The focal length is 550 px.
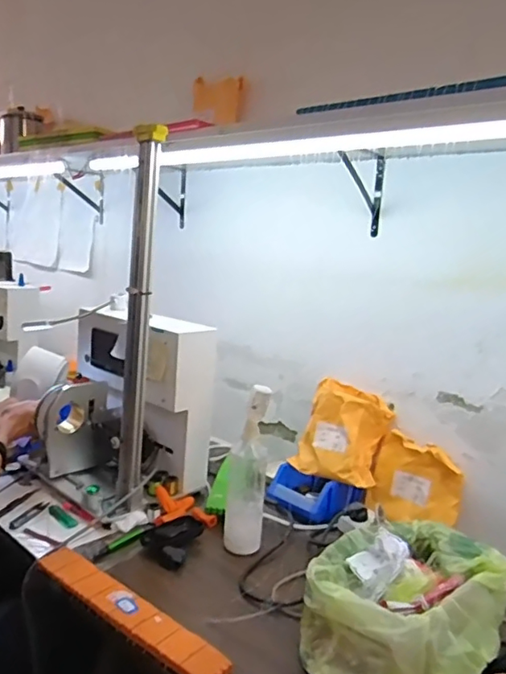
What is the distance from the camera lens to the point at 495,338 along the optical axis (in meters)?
0.93

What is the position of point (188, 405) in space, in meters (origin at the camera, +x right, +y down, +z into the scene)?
(-0.121, 0.128, 1.037)

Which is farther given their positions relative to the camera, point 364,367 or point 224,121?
point 224,121

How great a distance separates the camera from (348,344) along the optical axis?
1177mm

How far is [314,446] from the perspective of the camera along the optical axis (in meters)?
1.07

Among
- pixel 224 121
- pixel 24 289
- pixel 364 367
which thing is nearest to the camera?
pixel 364 367

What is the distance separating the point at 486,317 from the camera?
3.063 ft

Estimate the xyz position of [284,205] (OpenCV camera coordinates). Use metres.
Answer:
(0.072, -0.302, 1.249)

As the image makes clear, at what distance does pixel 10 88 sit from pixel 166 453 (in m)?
1.78

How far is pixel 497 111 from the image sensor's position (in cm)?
66.2

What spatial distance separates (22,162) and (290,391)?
948mm

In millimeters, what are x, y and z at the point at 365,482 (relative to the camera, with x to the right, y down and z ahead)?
(208, 269, 1034)

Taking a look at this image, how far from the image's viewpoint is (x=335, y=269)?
1.16m

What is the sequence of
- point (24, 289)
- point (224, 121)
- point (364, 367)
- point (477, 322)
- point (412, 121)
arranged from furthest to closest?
1. point (24, 289)
2. point (224, 121)
3. point (364, 367)
4. point (477, 322)
5. point (412, 121)

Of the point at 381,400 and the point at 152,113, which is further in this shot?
the point at 152,113

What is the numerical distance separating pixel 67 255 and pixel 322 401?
120.3cm

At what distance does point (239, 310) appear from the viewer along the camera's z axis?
1324 mm

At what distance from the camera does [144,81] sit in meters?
1.74

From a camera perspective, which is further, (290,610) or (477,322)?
(477,322)

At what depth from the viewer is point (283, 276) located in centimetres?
125.2

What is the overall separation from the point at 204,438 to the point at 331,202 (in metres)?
0.55

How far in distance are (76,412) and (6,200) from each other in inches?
52.57

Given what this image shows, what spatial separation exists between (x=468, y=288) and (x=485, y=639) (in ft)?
1.74
